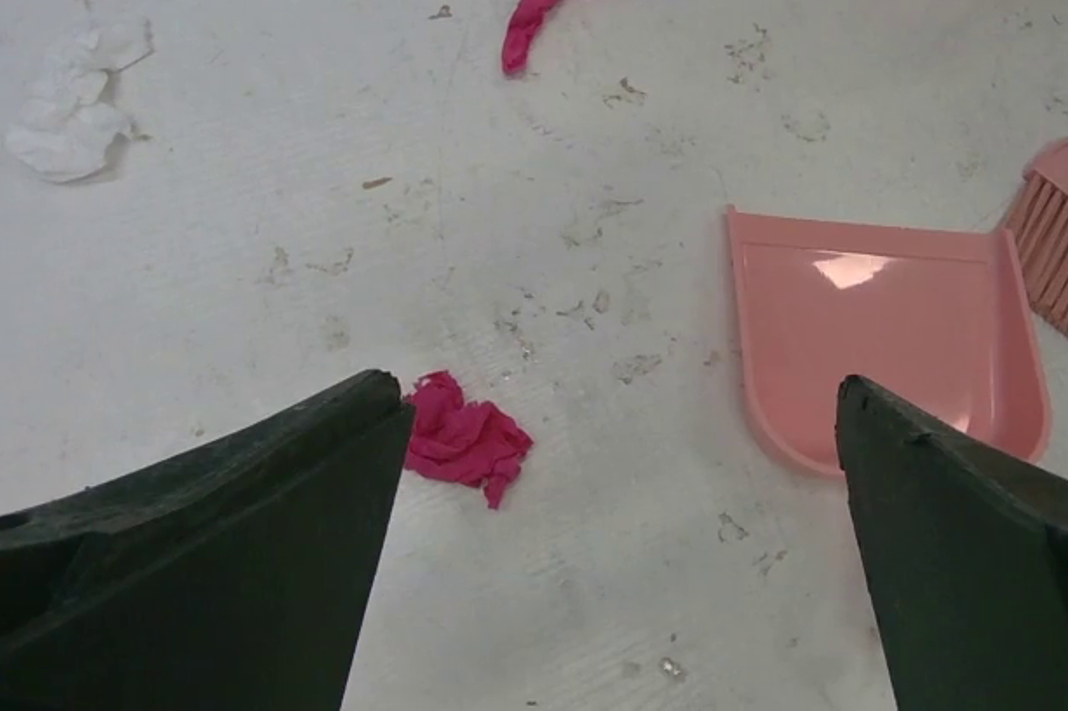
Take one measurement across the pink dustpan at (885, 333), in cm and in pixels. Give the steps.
Actual size ≈ 13.9 cm
Edge pixels: (741, 345), (1030, 321)
Size in the image = √((1030 − 741)² + (345 − 321)²) = 290 px
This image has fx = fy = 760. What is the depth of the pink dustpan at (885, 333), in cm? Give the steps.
Depth = focal length × actual size / size in the image = 760 × 13.9 / 290 = 36.4 cm
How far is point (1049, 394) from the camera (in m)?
0.334
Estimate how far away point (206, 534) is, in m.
0.082
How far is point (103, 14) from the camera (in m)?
0.330
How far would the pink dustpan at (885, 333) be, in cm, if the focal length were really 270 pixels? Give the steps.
Depth = focal length × actual size / size in the image = 270 × 13.9 / 290 = 12.9 cm
